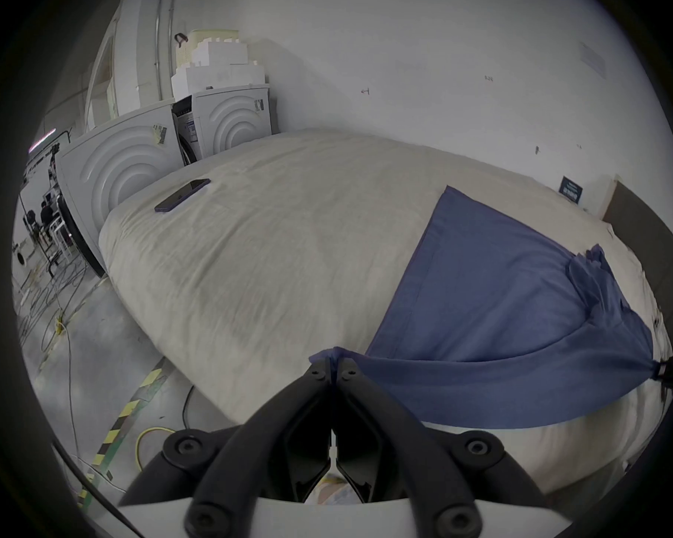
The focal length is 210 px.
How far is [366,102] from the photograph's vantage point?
36.50 inches

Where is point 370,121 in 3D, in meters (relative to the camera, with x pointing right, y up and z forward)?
(0.196, 0.837, 0.992)

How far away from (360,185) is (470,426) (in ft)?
1.42

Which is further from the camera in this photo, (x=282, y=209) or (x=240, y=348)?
(x=282, y=209)

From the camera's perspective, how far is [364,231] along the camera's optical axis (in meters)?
0.30

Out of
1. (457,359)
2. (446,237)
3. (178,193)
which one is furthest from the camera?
(178,193)

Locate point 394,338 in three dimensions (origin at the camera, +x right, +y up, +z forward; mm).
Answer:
(54, -65, 183)

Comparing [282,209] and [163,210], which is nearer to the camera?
[282,209]

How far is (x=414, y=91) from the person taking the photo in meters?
0.78

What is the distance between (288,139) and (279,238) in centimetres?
74.0

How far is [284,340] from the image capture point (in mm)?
184

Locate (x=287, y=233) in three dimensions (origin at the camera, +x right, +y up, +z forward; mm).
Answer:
(-71, 51, 297)

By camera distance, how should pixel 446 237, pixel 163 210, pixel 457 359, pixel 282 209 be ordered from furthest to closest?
pixel 163 210 → pixel 282 209 → pixel 446 237 → pixel 457 359

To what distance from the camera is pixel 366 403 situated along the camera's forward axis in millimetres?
66

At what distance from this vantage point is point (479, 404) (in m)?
0.12

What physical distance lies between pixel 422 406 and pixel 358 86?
4.415 feet

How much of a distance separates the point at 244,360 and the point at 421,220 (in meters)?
0.32

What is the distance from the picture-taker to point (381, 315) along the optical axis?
0.664 feet

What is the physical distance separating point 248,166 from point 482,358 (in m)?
0.67

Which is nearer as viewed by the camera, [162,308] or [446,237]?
[162,308]

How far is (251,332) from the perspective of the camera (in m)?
0.19

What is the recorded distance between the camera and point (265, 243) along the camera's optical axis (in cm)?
28.2

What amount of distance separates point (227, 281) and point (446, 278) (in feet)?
0.87
